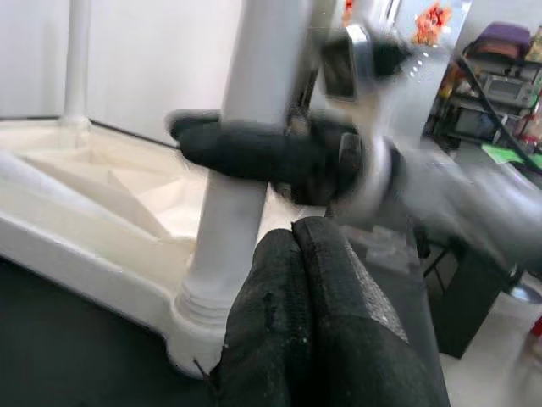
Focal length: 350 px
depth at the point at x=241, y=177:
0.182m
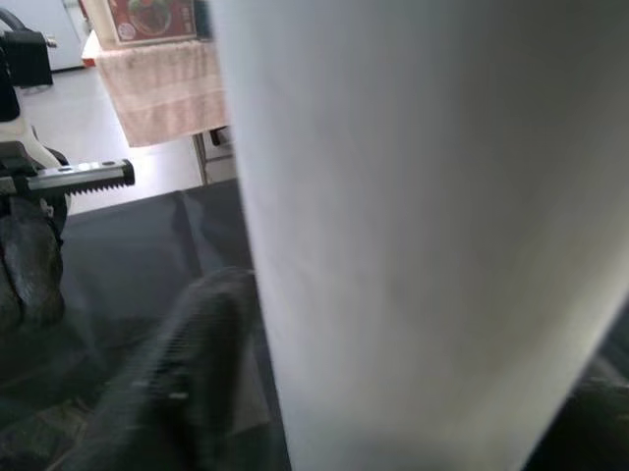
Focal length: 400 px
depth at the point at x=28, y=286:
0.133m
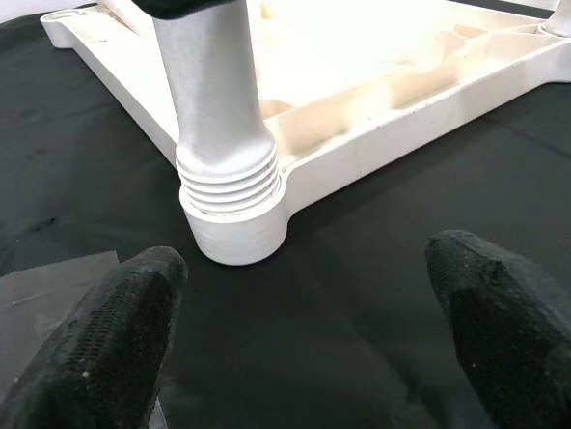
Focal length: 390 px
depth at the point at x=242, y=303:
0.167m
